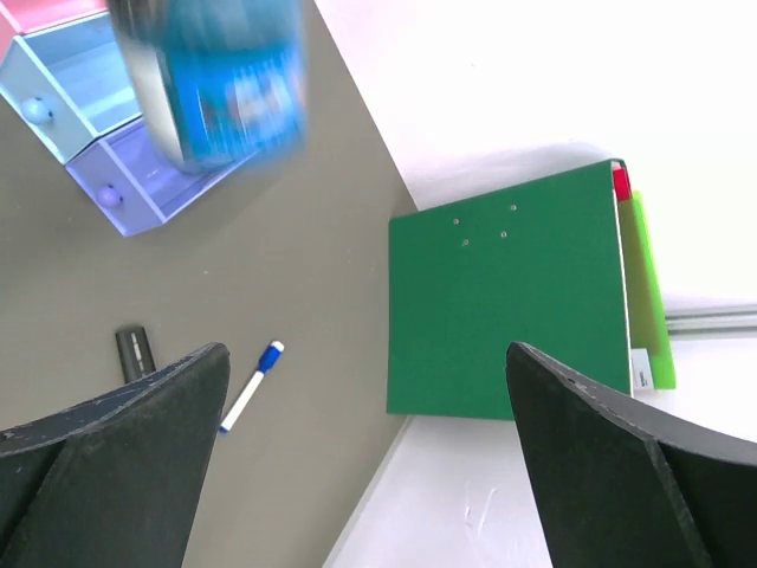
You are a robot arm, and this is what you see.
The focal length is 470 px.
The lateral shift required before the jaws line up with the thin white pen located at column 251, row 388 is 13.0 centimetres to the left.
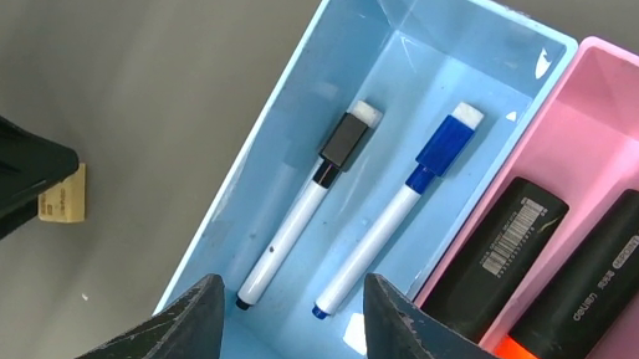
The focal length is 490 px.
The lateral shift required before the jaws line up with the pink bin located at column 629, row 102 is 10.8 centimetres to the right.
